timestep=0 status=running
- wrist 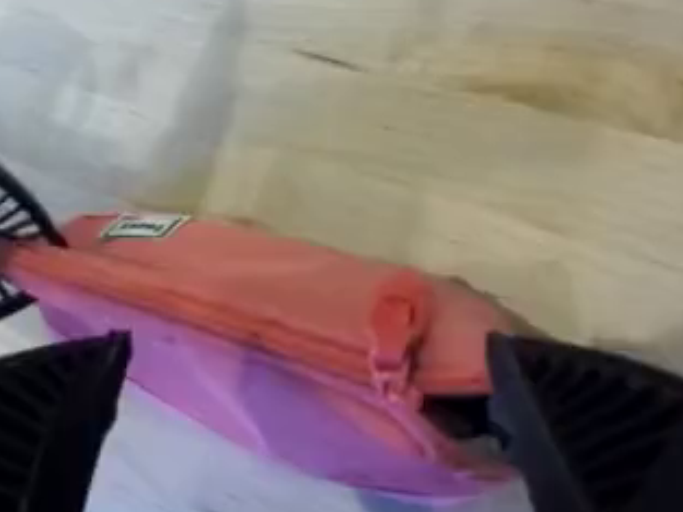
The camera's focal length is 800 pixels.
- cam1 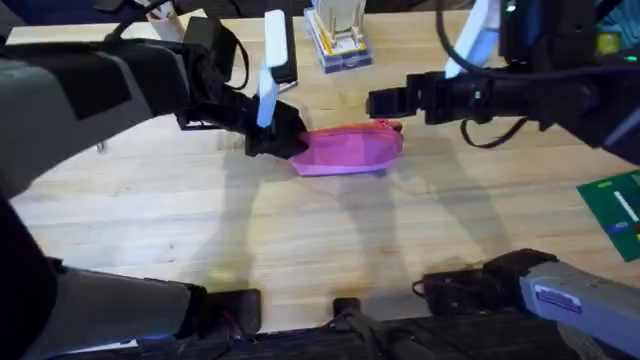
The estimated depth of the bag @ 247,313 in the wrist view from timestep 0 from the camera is 264 mm.
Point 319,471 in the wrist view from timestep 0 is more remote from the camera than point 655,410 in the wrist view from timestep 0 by 163 mm.
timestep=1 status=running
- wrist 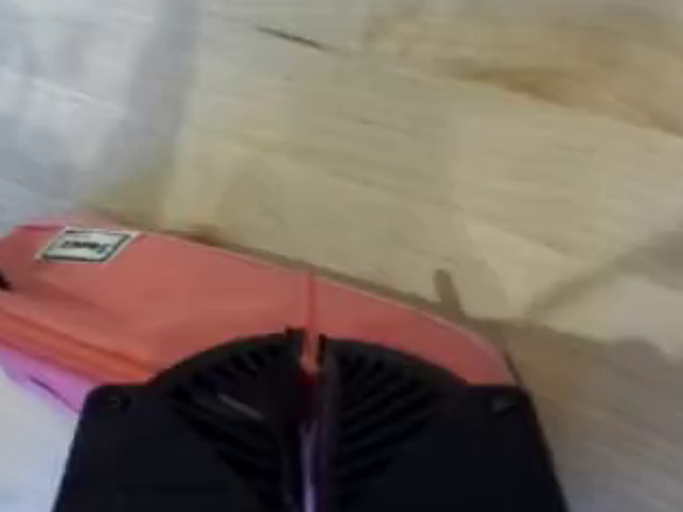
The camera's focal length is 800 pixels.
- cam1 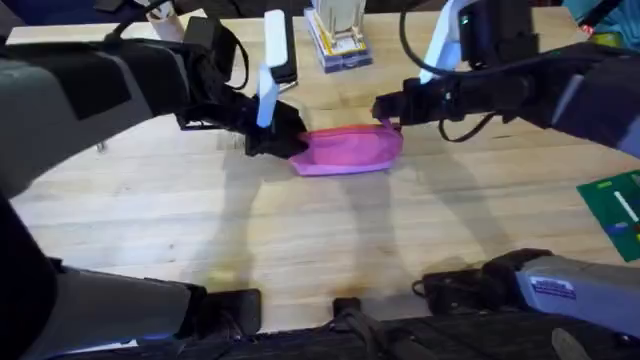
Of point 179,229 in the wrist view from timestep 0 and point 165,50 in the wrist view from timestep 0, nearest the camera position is point 179,229 in the wrist view from timestep 0.
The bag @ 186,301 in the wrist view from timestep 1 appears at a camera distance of 238 mm.
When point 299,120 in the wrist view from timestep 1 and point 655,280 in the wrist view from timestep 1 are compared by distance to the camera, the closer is point 655,280 in the wrist view from timestep 1.
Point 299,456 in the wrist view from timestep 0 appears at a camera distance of 302 mm.
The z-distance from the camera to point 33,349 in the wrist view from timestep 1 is 222 mm.
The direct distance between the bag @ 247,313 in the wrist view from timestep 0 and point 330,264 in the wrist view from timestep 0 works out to 39 mm.
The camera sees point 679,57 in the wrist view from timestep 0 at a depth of 314 mm.
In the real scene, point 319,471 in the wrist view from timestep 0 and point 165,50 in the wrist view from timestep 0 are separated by 221 mm, point to point.
